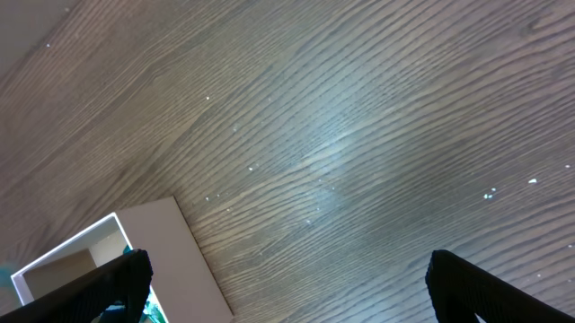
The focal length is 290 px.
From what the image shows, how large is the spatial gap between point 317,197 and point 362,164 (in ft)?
0.219

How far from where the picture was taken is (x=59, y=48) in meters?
0.452

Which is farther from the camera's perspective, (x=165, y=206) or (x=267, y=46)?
(x=165, y=206)

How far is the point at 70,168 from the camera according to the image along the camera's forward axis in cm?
46.0

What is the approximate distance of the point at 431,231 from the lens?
323 millimetres

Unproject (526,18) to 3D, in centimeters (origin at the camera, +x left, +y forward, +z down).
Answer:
(-24.1, 28.8, -14.2)

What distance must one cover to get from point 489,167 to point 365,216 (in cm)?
14.0

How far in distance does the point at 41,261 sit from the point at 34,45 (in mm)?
343

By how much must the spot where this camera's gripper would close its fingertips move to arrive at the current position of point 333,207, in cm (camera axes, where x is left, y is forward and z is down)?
(-5.9, 25.6, 2.2)

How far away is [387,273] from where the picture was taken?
0.339 metres

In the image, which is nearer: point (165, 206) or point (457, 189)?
point (457, 189)

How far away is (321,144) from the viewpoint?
35.1 cm

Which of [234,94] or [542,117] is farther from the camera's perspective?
[234,94]

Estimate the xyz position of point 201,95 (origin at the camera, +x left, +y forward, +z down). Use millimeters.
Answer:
(111, 390, -87)

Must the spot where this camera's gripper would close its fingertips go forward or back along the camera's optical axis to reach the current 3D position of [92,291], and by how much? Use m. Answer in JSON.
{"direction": "back", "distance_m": 0.025}

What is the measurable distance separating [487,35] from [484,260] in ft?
0.780

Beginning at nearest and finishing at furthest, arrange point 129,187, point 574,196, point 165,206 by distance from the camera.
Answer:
1. point 574,196
2. point 165,206
3. point 129,187

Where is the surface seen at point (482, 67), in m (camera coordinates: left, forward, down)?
(-0.206, 0.301, -0.097)

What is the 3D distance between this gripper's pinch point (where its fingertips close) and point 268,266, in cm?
30.3

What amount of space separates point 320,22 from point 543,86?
0.786 feet

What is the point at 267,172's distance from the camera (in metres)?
0.371

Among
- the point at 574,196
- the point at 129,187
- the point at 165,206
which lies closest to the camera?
the point at 574,196

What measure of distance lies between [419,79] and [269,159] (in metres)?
0.196

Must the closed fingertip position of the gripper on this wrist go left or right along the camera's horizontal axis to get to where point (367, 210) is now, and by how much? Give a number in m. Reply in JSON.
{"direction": "right", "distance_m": 0.097}

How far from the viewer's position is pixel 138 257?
90 mm

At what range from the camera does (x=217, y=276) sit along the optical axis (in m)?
0.399

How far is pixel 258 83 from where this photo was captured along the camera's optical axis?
368mm
